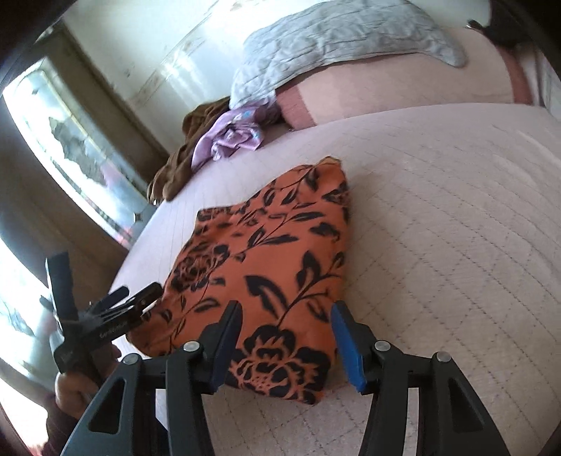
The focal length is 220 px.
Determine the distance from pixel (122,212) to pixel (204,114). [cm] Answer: 63.9 cm.
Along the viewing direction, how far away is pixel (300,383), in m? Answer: 0.117 m.
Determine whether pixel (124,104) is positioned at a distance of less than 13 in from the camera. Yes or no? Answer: No.
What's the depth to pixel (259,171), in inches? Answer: 17.9 in.
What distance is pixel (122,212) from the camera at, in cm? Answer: 87.9 cm.
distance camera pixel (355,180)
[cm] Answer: 28.8 cm.
